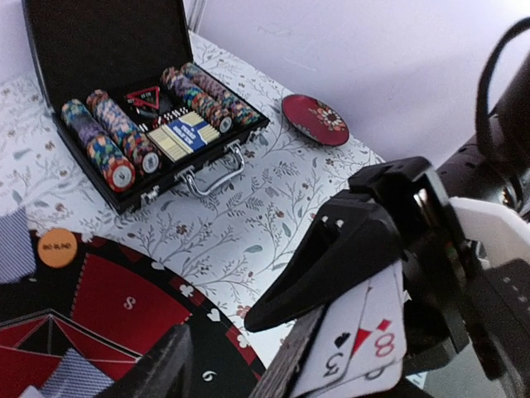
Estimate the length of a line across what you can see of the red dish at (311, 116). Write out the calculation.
Actual size ≈ 15.7 cm
Edges: (282, 102), (348, 137)
Size in the image = √((348 - 282)² + (137 - 102)²) = 75 px
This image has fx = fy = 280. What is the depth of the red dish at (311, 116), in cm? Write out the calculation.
Depth = focal length × actual size / size in the image = 280 × 15.7 / 75 = 58.6 cm
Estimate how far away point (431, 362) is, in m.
0.101
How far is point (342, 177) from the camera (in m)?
0.511
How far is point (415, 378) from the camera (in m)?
0.310
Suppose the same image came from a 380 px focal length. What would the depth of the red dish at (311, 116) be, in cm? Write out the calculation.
Depth = focal length × actual size / size in the image = 380 × 15.7 / 75 = 79.5 cm
